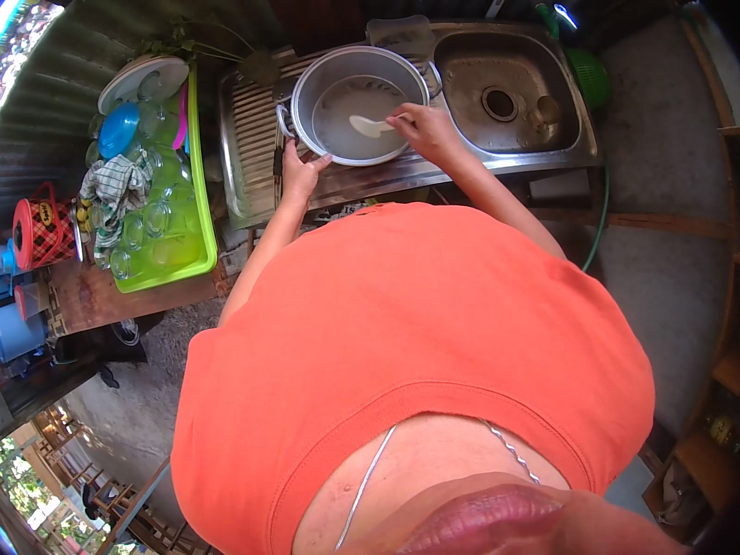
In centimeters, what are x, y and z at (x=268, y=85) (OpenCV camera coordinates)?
(-23.3, -45.1, 53.0)

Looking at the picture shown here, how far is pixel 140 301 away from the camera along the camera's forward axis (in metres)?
0.601

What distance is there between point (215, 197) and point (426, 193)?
2.501 ft

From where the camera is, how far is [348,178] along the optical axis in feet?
1.983

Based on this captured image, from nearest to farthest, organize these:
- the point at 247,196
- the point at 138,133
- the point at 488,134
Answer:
the point at 138,133 < the point at 247,196 < the point at 488,134

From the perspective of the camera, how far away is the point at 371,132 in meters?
0.479

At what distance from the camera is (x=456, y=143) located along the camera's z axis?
1.159 feet

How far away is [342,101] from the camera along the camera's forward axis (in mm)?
520

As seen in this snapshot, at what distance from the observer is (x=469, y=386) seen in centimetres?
14.8

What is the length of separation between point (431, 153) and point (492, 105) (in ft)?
1.608

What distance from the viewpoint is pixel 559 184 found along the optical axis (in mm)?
961

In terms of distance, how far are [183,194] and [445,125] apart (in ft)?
1.830

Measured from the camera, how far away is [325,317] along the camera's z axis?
0.637 feet

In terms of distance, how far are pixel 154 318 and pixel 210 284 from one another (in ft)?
3.808

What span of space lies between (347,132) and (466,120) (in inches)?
13.82

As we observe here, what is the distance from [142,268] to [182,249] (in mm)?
155

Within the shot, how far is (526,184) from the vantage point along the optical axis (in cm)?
121.6

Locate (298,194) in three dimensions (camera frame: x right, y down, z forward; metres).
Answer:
(-0.104, -0.122, 0.398)

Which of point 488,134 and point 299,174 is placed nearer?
point 299,174

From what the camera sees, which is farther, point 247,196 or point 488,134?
point 488,134

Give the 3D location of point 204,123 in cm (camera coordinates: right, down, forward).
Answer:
(-50.0, -47.3, 67.5)

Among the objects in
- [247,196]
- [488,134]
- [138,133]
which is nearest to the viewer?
[138,133]
